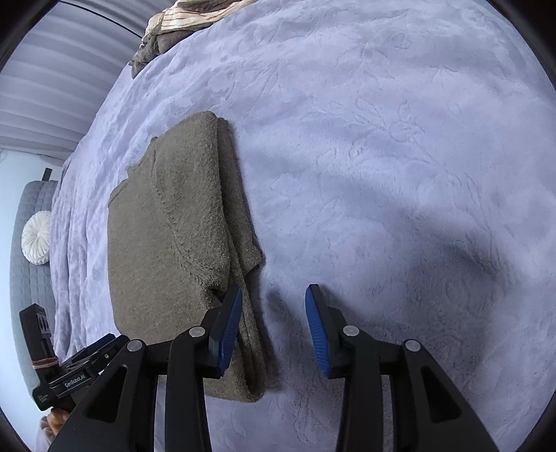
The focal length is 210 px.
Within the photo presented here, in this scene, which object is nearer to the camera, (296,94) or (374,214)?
(374,214)

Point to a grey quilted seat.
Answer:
(24,278)

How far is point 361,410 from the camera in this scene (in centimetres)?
4.0

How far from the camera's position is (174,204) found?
170mm

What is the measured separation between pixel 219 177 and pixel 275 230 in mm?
63

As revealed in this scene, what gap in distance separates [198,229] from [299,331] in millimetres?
102

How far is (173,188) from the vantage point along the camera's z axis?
0.173 metres

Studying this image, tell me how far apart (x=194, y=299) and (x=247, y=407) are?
0.337 ft

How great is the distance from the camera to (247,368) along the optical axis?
12.7 centimetres

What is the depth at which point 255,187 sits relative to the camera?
0.558 feet

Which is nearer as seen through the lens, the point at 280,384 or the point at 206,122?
the point at 280,384

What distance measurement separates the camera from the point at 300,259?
0.469ft

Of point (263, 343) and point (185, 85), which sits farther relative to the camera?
point (185, 85)

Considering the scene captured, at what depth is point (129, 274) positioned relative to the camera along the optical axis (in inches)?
7.90

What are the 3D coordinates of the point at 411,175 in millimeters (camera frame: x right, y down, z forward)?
(81, -36, 103)

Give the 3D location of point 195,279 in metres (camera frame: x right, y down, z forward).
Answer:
(-0.055, 0.030, 0.146)

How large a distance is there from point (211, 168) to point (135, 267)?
0.139m

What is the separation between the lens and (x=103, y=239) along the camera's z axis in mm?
368

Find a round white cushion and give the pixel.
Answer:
(36, 238)
